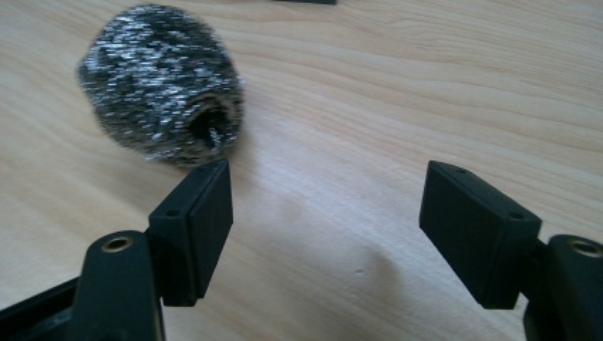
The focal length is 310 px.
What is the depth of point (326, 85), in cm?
16.7
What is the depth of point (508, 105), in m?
0.161
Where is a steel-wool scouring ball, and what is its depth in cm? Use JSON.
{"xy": [162, 83], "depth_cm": 10.4}
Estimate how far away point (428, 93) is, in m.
0.165
